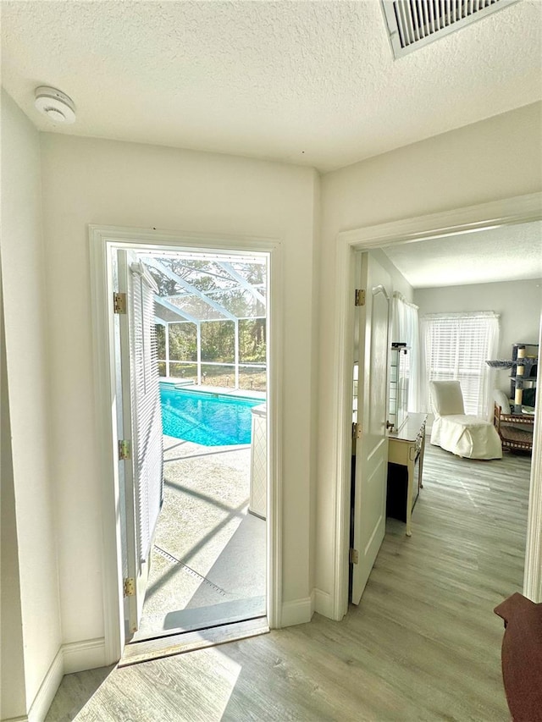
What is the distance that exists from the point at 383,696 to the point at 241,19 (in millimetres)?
2572

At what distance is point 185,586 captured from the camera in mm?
2012

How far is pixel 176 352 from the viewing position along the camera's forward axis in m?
9.33

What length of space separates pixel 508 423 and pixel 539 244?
9.05 feet

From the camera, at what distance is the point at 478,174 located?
1234mm

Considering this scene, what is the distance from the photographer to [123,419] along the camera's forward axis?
1.59 meters

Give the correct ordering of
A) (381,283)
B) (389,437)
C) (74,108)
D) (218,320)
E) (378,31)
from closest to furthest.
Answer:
(378,31), (74,108), (381,283), (389,437), (218,320)

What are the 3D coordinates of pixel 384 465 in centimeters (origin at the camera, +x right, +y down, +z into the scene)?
(89, 82, 230)

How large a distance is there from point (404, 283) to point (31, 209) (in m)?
4.49

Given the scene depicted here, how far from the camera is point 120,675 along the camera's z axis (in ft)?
4.62

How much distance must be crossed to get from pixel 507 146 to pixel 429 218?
1.15 feet

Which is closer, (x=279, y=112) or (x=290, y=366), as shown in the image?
(x=279, y=112)

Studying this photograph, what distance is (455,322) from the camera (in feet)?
16.5

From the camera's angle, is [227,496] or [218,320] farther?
[218,320]

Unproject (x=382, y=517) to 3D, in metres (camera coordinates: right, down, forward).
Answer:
(0.89, 1.25, 2.34)

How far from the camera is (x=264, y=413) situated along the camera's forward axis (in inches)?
105

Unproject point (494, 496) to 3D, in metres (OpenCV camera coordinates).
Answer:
(2.40, 1.46, 3.16)

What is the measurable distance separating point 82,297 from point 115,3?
0.99m

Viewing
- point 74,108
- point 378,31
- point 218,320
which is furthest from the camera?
point 218,320

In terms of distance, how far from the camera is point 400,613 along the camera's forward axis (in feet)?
5.79

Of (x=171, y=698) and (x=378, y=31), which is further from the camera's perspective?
(x=171, y=698)

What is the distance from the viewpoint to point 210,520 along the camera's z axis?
2.77 meters

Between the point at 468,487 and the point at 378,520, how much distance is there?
73.3 inches
